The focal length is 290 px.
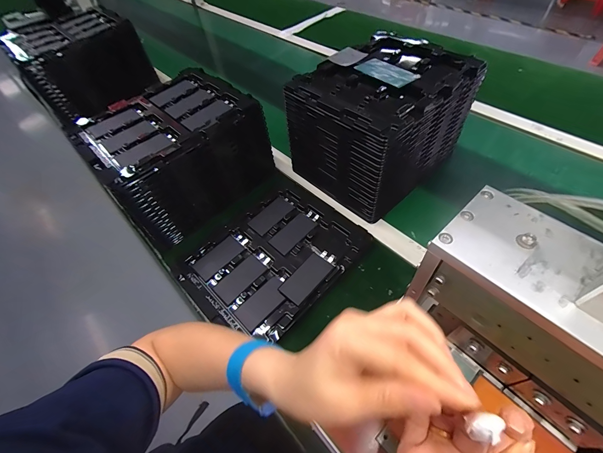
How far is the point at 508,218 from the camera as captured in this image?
225 mm

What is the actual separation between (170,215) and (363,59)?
44.6 cm

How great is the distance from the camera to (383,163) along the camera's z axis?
0.43 metres

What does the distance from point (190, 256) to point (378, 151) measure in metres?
0.34

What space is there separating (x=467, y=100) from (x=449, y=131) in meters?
0.06

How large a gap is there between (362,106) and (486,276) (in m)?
0.33

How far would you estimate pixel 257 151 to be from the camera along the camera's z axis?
55.6 centimetres

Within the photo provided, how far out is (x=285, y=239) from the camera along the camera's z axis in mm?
504

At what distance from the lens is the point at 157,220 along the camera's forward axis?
49.4cm

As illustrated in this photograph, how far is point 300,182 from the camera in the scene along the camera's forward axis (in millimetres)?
647

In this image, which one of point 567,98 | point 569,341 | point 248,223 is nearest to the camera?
point 569,341

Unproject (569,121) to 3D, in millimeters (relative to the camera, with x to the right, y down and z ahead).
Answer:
(697, -272, 760)

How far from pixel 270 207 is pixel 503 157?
0.50m

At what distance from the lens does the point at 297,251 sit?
0.49 metres

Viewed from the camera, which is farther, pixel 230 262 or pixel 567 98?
pixel 567 98

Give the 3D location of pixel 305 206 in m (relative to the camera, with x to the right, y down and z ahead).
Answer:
(0.007, -0.036, 0.542)

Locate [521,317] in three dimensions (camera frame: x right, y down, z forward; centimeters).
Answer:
(15.4, 6.4, 20.4)

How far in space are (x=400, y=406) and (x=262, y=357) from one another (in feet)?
0.41

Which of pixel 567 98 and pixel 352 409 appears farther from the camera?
pixel 567 98

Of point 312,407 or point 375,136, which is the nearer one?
point 312,407

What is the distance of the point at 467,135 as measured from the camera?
636 millimetres

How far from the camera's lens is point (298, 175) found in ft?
2.13

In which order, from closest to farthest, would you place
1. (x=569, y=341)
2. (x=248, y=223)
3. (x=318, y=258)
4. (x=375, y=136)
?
(x=569, y=341)
(x=375, y=136)
(x=318, y=258)
(x=248, y=223)
